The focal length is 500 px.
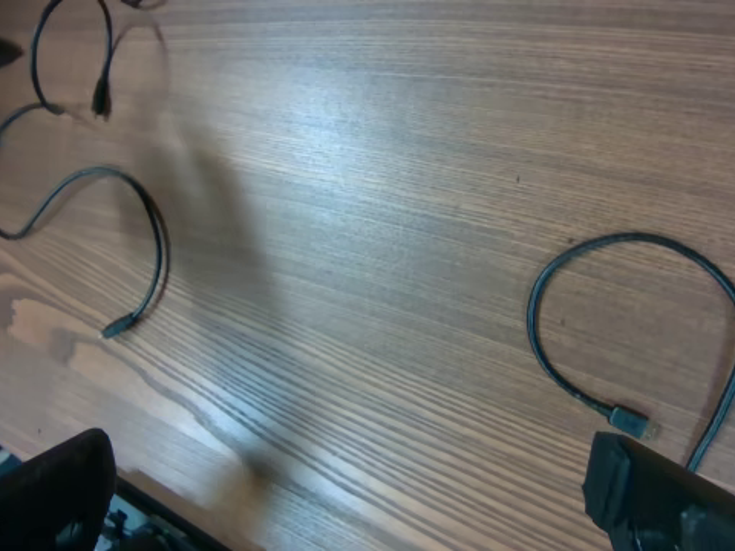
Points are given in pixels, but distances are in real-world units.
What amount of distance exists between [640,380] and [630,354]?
18mm

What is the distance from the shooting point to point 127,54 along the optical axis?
53.2 centimetres

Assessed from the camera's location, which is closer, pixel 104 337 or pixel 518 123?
pixel 518 123

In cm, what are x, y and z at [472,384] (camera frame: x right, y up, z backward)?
(7.9, -8.3, -37.6)

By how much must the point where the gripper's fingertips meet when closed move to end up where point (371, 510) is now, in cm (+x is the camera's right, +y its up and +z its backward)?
(0.5, -15.9, -31.3)

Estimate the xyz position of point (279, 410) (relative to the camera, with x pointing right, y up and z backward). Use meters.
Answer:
(-0.079, -0.122, -0.446)

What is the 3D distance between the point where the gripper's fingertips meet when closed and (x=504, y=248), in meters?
0.297

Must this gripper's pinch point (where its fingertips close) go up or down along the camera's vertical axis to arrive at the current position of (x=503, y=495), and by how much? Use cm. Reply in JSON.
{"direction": "down", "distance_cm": 12.7}

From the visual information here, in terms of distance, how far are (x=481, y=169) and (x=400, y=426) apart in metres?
0.211

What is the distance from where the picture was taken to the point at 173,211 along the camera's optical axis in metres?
0.500

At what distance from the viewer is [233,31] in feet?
1.554

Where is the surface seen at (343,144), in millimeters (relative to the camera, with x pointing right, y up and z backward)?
(-20, 112, -423)

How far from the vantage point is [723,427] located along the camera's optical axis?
31.2 centimetres

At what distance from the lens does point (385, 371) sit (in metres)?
0.405

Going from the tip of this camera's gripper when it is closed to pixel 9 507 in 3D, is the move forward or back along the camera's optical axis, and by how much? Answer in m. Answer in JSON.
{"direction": "back", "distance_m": 0.030}

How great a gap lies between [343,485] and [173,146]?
14.43 inches

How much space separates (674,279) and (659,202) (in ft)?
0.168

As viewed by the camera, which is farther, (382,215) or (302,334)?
(302,334)

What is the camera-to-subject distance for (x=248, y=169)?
0.463m

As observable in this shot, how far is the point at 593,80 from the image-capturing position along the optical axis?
345 millimetres

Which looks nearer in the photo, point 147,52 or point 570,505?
point 570,505

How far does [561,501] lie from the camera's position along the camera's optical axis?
35.0cm

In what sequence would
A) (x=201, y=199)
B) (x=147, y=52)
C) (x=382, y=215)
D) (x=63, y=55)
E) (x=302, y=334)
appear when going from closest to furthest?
(x=382, y=215)
(x=302, y=334)
(x=201, y=199)
(x=147, y=52)
(x=63, y=55)

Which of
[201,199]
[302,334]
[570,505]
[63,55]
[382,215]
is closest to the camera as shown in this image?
[570,505]

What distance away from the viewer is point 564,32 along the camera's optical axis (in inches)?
13.90

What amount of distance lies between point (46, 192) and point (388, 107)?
440 mm

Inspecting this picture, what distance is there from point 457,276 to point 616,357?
12.2 cm
